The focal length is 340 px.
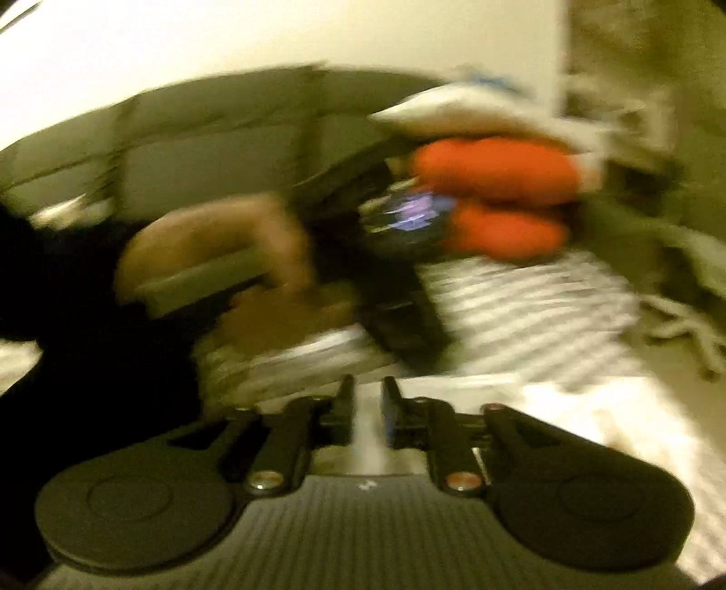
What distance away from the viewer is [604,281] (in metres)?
0.573

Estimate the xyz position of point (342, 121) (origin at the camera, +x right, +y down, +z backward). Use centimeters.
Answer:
(-6.2, -49.5, -83.5)

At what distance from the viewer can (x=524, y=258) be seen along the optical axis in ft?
1.926

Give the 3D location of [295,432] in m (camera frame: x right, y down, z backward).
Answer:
(-0.017, 0.032, -0.076)

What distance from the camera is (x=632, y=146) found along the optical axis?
35.23 inches

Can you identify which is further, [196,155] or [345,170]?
[196,155]

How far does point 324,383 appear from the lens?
338 mm

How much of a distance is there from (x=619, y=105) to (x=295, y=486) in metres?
2.085

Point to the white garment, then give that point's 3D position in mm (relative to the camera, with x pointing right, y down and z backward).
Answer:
(589, 418), at (235, 122, -280)

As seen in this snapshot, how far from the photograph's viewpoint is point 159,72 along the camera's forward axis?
764 mm

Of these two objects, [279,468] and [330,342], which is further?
[330,342]

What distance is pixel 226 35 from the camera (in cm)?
76.9

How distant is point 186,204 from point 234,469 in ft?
2.845

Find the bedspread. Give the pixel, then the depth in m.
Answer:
(521, 300), 0.472 m

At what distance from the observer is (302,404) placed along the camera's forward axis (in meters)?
0.093

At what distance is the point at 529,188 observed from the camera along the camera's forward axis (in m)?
0.540

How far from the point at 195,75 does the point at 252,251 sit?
1.047 meters

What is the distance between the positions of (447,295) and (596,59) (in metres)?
1.683

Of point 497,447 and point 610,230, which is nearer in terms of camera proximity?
point 497,447

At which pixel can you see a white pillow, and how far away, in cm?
(476, 114), 53.1 cm
